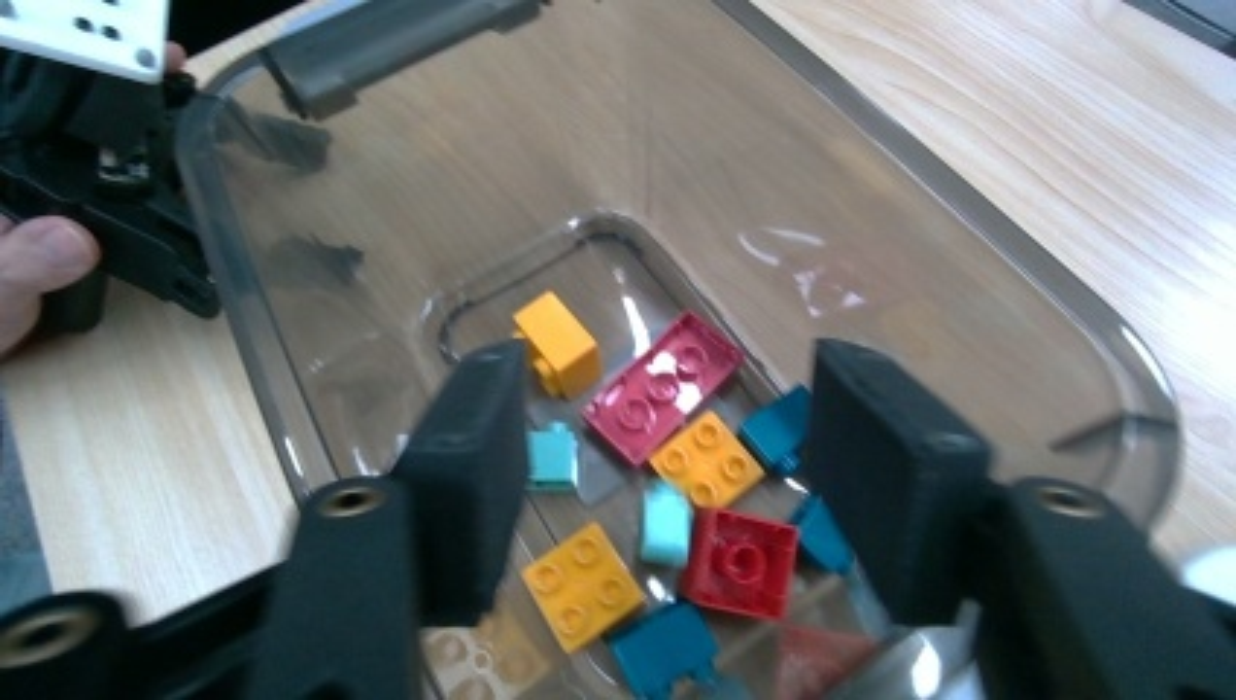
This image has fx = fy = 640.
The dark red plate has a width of 3.0 centimetres.
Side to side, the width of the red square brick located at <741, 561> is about 3.4 centimetres.
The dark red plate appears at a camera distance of 25.4 centimetres.
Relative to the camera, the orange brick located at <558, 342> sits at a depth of 24.4 centimetres.
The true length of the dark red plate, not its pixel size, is 6.3 centimetres.
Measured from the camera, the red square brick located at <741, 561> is 21.6 centimetres away.
